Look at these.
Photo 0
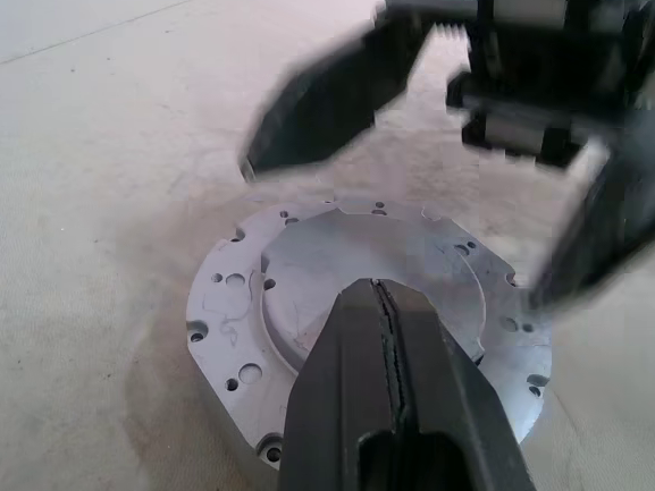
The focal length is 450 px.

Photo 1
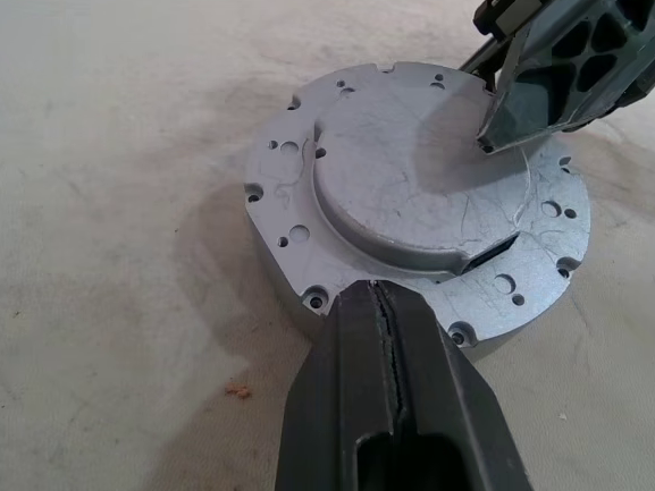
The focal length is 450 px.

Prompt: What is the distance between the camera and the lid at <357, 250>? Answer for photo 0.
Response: 12.5 cm.

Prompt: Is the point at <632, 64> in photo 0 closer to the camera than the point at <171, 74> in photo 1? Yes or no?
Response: Yes.

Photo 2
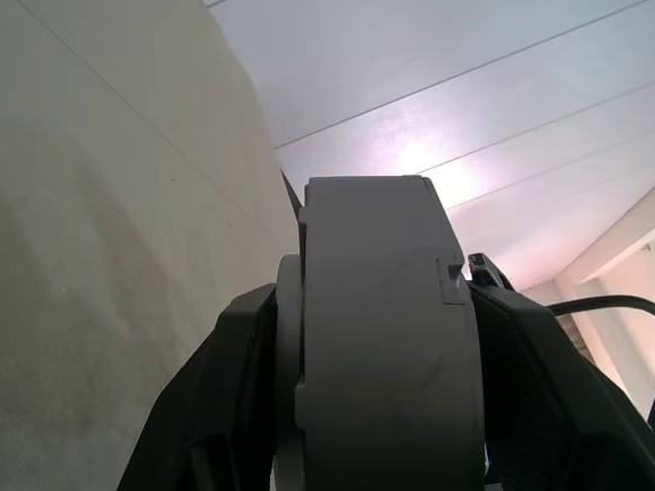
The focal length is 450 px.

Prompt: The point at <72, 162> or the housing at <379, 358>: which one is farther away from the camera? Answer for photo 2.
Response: The point at <72, 162>.

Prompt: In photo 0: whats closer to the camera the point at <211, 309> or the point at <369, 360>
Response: The point at <369, 360>.

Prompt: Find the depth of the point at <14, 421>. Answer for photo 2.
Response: 11.8 cm.

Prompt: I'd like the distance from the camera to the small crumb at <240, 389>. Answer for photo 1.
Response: 11.0 cm.

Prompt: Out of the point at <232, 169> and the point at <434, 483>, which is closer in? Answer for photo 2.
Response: The point at <434, 483>.

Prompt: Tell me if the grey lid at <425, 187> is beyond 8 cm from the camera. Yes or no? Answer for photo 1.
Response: Yes.

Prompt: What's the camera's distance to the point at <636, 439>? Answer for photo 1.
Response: 11.9 cm.

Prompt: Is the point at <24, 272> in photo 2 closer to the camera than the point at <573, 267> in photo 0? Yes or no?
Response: No.

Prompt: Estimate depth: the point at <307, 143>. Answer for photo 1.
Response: 12.4 cm.

